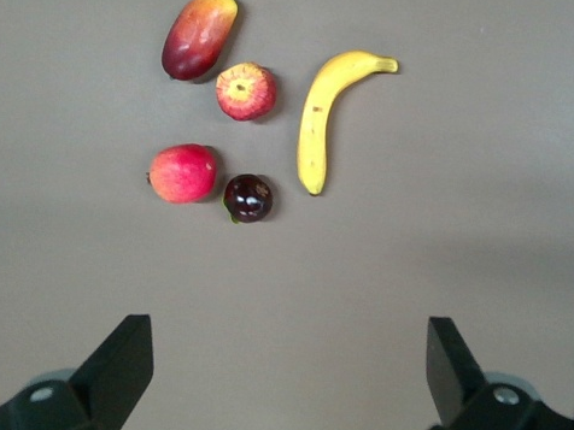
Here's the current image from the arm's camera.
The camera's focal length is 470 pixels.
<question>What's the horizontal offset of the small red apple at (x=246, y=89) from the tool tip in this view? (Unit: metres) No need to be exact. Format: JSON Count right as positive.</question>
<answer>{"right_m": -0.07}</answer>
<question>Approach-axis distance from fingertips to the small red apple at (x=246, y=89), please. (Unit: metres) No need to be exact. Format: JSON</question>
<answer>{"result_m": 0.39}</answer>
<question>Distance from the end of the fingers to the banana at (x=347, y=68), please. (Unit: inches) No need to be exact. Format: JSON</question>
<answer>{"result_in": 17}</answer>
